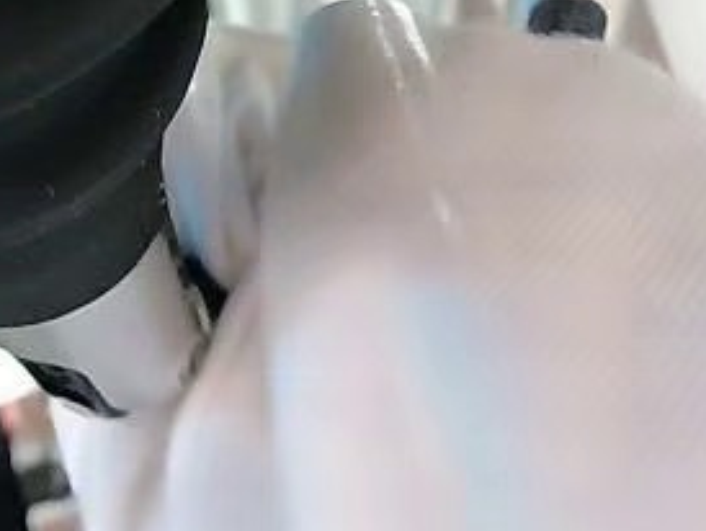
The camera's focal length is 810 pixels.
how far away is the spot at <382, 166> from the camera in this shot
Looks like 3.7 in.
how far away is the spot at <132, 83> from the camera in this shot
Looks like 2.5 in.
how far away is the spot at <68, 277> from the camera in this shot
Looks like 2.8 in.
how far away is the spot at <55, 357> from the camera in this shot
Looks like 3.2 in.
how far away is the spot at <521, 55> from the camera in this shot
Looks like 4.2 in.
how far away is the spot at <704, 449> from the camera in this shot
Looks like 3.3 in.
